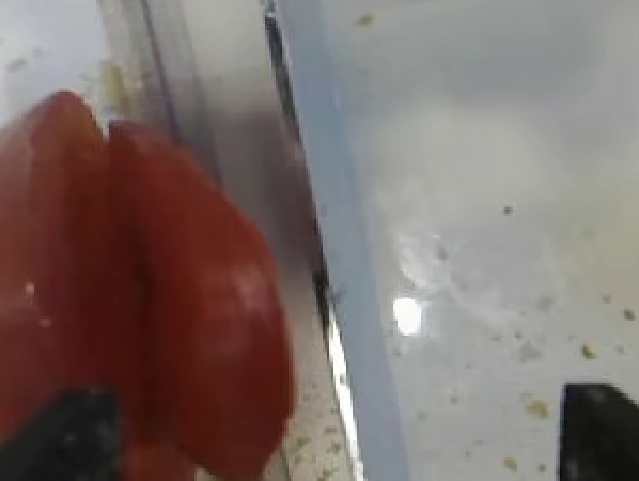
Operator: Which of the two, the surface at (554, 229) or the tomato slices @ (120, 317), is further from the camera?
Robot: The surface at (554, 229)
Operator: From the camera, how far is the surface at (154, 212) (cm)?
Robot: 16.5 centimeters
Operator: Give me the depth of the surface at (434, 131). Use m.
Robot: 0.216 meters
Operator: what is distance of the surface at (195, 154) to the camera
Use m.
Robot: 0.219 meters
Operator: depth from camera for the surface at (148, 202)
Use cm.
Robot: 16.7 centimeters
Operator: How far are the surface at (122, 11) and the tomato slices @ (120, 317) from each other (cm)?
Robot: 7.4 centimeters
